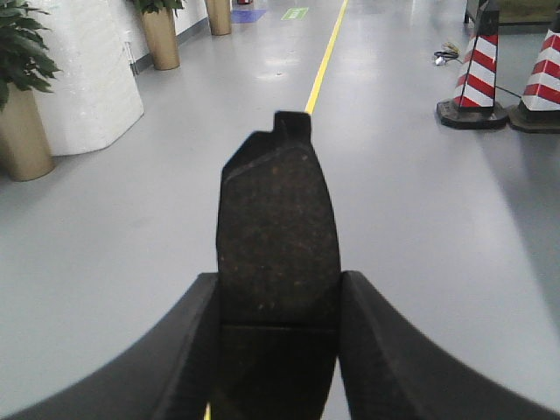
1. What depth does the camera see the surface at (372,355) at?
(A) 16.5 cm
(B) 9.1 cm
(B) 9.1 cm
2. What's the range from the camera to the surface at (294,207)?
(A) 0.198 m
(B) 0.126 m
(B) 0.126 m
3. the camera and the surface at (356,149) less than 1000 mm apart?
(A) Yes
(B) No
(B) No
